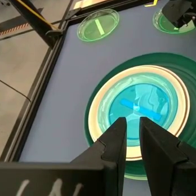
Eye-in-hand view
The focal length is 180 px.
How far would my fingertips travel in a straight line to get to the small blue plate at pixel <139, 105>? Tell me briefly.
Estimated at 24.8 centimeters.
